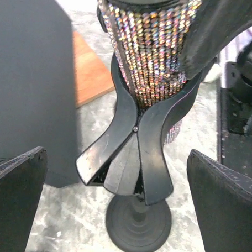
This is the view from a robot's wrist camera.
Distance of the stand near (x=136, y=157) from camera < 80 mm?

No

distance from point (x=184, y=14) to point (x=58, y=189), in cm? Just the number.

40.7

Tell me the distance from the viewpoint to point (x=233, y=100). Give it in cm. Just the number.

51.2

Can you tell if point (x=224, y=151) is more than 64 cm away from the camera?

No

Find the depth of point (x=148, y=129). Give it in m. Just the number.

0.115

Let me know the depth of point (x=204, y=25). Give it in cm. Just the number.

7.7

